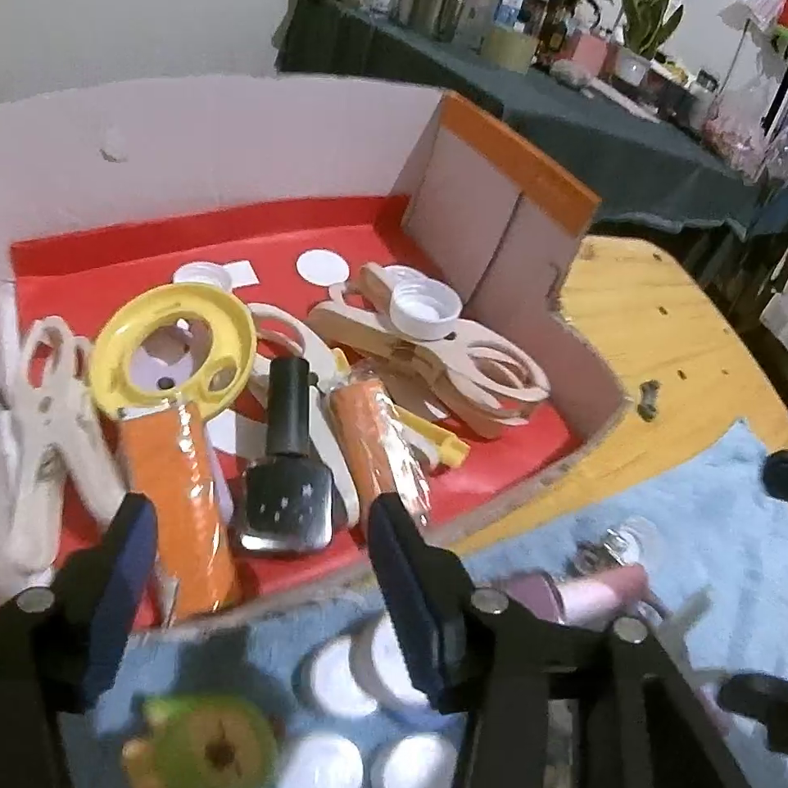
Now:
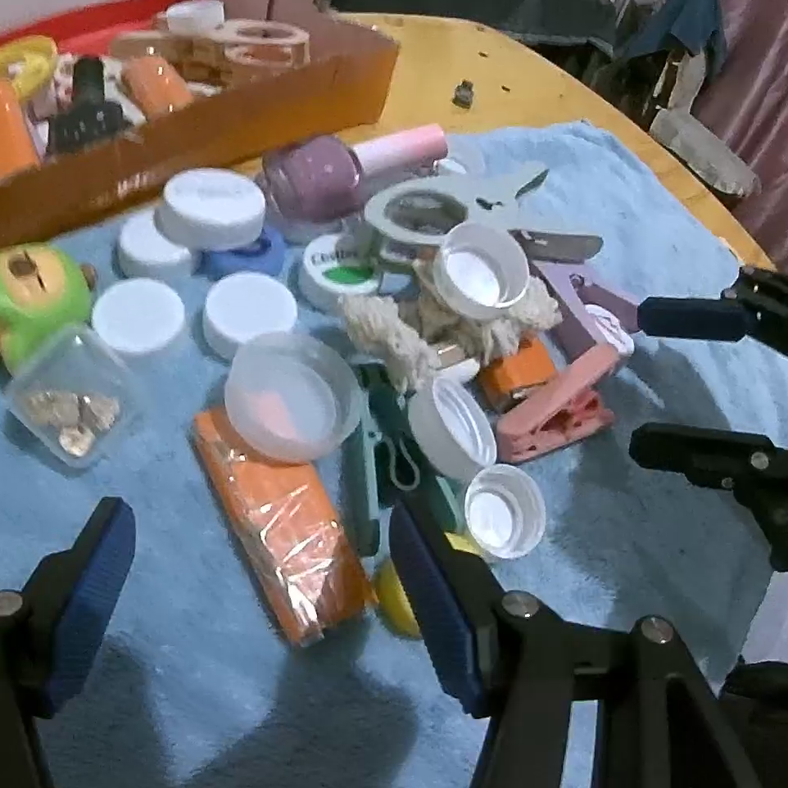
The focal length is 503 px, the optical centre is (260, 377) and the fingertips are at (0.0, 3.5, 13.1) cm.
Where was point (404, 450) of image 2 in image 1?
out of view
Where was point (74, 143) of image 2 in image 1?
[272, 527]
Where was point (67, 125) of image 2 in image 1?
[267, 498]
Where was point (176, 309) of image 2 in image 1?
[356, 771]
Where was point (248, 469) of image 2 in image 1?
out of view
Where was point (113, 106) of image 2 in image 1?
[322, 472]
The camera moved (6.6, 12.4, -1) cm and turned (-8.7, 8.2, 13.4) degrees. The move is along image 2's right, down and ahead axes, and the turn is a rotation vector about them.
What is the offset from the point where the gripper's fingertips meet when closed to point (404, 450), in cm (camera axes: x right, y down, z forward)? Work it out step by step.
Same point in image 1: out of view, so can't triangulate
Depth by eye ≈ 14.1 cm
Right of the camera ≈ 4.2 cm
Down from the camera ≈ 2.1 cm
From the fingertips = (right, down, depth) − fingertips = (4.2, 2.1, 14.1) − (0.0, 3.5, 13.1) = (4.2, -1.4, 1.0) cm
Between the fingers? maybe
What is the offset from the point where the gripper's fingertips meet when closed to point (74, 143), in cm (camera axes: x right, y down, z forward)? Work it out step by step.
Same point in image 1: (272, 527)
Lens distortion: too large to triangulate
Depth by eye ≈ 18.1 cm
Right of the camera ≈ -7.6 cm
Down from the camera ≈ -9.6 cm
From the fingertips = (right, down, depth) − fingertips = (-7.6, -9.6, 18.1) − (0.0, 3.5, 13.1) = (-7.6, -13.1, 5.0) cm
Between the fingers? no
